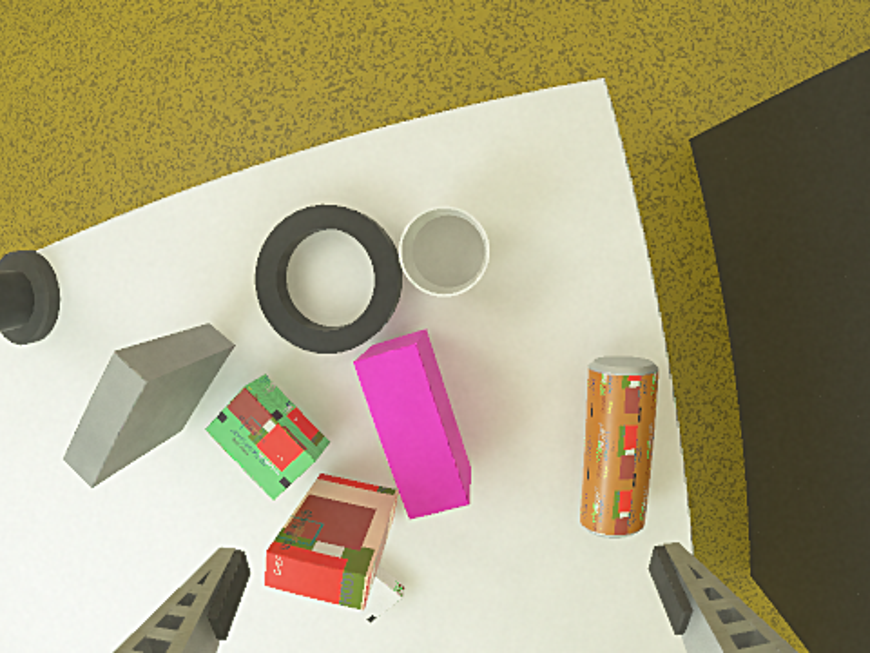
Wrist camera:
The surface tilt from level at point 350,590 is 0°.
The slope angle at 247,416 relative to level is 0°.
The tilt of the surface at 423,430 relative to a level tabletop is 0°.
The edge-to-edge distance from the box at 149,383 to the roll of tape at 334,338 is 0.045 meters.
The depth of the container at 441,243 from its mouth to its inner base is 0.056 meters.
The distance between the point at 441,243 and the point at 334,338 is 0.107 meters.
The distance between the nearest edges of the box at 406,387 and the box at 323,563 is 0.019 meters.
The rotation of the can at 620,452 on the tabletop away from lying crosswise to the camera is 90°.
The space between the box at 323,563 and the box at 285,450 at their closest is 0.013 meters.
